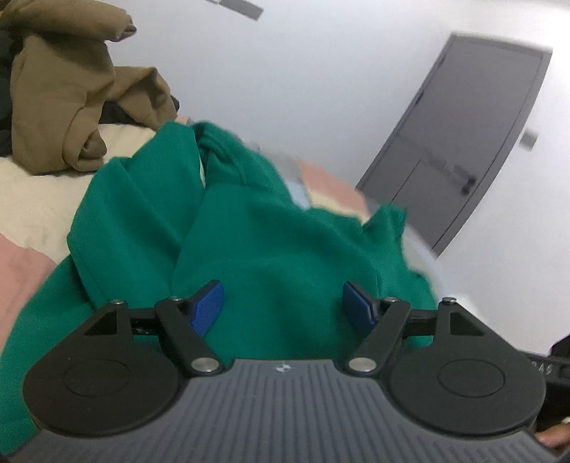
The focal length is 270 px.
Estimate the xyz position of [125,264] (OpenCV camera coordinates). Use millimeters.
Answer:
(-109, 22, 158)

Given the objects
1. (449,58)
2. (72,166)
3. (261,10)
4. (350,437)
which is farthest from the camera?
(449,58)

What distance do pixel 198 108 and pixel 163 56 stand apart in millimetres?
400

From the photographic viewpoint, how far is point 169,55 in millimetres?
1157

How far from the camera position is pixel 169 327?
7.7cm

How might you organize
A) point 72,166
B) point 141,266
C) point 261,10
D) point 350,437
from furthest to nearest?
point 261,10 > point 72,166 > point 141,266 > point 350,437

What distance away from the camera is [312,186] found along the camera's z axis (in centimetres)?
63.5

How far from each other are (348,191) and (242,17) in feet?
4.018

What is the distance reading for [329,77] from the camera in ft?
4.845

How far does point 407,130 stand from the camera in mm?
1661

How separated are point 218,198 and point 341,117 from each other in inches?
65.80

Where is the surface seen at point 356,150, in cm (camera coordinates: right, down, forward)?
(51.5, -59.0, 183.4)

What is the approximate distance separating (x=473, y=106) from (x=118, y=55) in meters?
2.140

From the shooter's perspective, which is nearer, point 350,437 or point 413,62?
point 350,437

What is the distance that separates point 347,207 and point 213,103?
118.3 cm

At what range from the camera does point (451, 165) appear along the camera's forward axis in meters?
1.318

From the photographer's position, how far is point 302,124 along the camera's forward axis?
5.369ft

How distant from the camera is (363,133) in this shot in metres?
1.764

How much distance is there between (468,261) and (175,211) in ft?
4.612

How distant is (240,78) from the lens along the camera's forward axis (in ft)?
4.491

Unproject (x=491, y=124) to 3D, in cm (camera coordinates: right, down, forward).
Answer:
(119.9, -62.2, 110.7)

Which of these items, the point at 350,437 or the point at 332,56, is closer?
the point at 350,437
